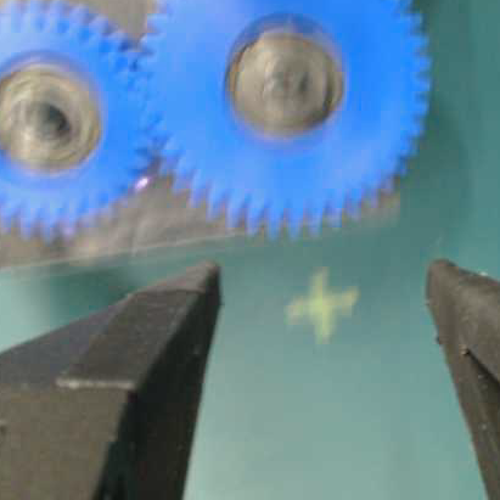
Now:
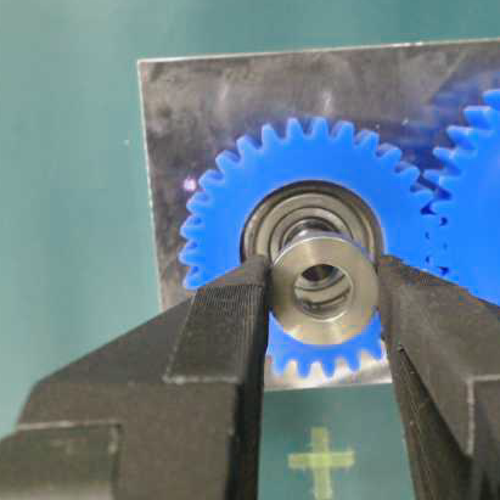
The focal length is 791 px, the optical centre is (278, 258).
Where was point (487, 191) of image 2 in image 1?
[183, 46]
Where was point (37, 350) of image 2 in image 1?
out of view
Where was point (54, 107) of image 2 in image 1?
out of view
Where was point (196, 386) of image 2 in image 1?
on the gripper
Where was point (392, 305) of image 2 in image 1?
on the gripper
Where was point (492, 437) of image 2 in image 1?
on the gripper
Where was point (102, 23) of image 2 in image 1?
out of view
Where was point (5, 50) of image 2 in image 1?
out of view
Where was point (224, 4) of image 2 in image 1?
out of view
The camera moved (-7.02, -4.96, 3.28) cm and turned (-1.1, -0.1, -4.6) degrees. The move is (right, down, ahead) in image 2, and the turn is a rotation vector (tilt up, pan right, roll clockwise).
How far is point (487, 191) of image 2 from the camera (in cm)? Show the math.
In image 1: (183, 46)
Lens distortion: small
Corrected for the turn = (183, 46) rotated by (1.1, 0.1, 4.6) degrees = (202, 23)
Parallax in x = 202 - 487 = -285 px
Pixels from centre = 202 - 278 = -76 px
Depth = (focal length * move right - pixels from centre * move ahead) / parallax = (791 * (-7.02) - (-76) * 3.28) / (-285) = (-5552.82 - (-249.28)) / (-285) = -5303.54 / (-285) = 18.6 cm
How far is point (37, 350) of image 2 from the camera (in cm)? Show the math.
In image 1: out of view, so can't triangulate
Depth ~ 26.1 cm
